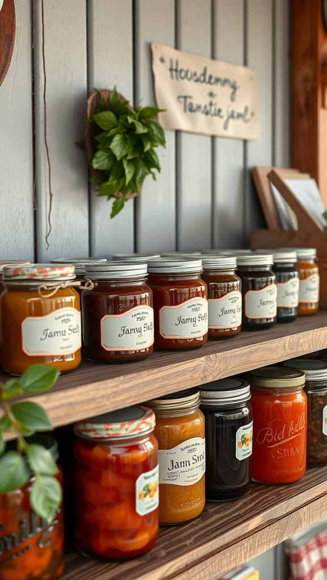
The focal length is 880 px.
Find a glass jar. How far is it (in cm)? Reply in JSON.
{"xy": [116, 484], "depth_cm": 83.4}
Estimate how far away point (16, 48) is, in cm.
101.9
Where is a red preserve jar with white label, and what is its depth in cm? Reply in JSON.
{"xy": [117, 312], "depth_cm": 87.1}
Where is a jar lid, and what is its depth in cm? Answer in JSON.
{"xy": [117, 423], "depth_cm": 83.5}
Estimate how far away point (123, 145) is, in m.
1.078
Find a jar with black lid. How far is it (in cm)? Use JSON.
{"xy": [227, 438], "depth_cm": 98.1}
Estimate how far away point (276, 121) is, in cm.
145.0
